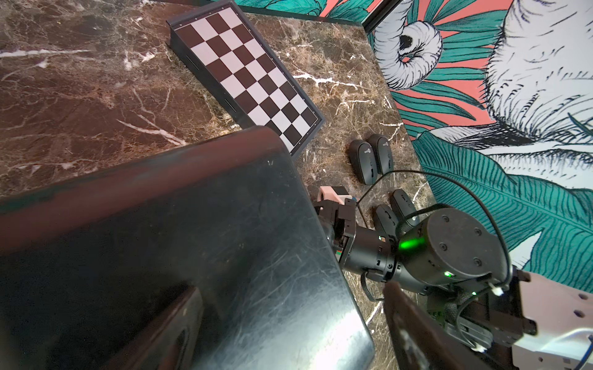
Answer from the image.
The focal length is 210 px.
lateral correction for the black mouse at (361, 154)	Right 5.7 inches
lateral correction for the chessboard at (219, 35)	Left 4.2 inches
remaining TCP advance to the black mouse at (361, 154)	13.4 inches
the chessboard forward separation from fingertips along the approach axis	12.1 inches
gripper-frame up/down to the chessboard	Up 5.1 inches
